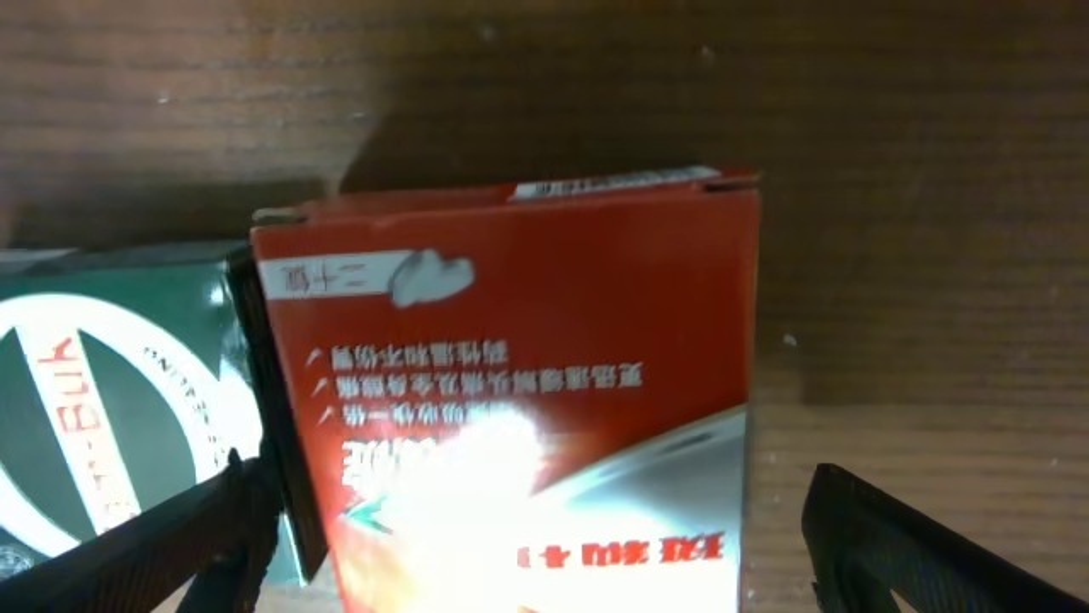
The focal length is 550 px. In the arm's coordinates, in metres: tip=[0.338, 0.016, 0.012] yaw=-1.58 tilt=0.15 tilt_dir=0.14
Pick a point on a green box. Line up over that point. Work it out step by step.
Green box: at (102, 409)
Going straight down, the gripper lands at: (538, 507)
Error right in the picture ~ -0.073 m
Error up in the picture ~ 0.017 m
Picture right, in the arm's axes = (cos(yaw), sin(yaw)) = (cos(-1.58), sin(-1.58)) = (-0.009, -1.000)
Picture up, in the arm's axes = (-sin(yaw), cos(yaw)) = (1.000, -0.009)
Move = error right * picture right + error up * picture up = -0.073 * (-0.009, -1.000) + 0.017 * (1.000, -0.009) = (0.018, 0.073) m
New position = tip + move = (0.338, 0.016) + (0.018, 0.073) = (0.356, 0.089) m
Distance to move = sqrt(0.018**2 + 0.073**2) = 0.075 m
Already lined up (within 0.02 m)? 0.075 >= 0.02, so no
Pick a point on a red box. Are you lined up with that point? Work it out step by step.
Red box: at (530, 392)
Going straight down, the gripper lands at: (538, 507)
Error right in the picture ~ -0.001 m
Error up in the picture ~ 0.025 m
Picture right, in the arm's axes = (cos(yaw), sin(yaw)) = (cos(-1.58), sin(-1.58)) = (-0.009, -1.000)
Picture up, in the arm's axes = (-sin(yaw), cos(yaw)) = (1.000, -0.009)
Move = error right * picture right + error up * picture up = -0.001 * (-0.009, -1.000) + 0.025 * (1.000, -0.009) = (0.025, 0.001) m
New position = tip + move = (0.338, 0.016) + (0.025, 0.001) = (0.363, 0.017) m
Distance to move = sqrt(0.025**2 + 0.001**2) = 0.025 m
Lined up (within 0.02 m)? 0.025 >= 0.02, so no
